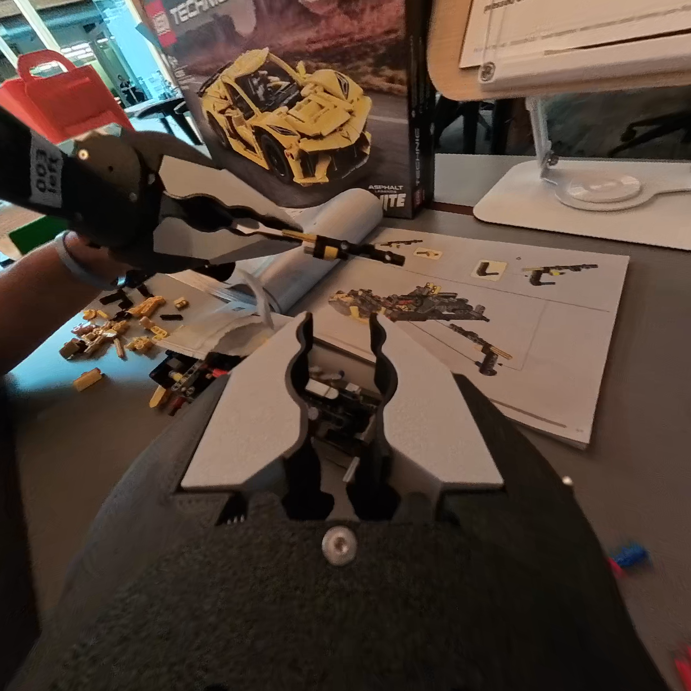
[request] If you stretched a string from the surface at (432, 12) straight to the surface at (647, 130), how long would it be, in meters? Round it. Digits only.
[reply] 2.35
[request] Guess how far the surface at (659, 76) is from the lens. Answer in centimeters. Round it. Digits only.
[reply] 19
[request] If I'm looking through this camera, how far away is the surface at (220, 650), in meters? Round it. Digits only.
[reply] 0.04
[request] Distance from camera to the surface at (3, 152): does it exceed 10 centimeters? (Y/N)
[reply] Y.
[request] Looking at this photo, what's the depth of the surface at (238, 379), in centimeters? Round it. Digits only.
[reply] 9
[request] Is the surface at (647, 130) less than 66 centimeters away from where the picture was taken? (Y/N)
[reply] N.
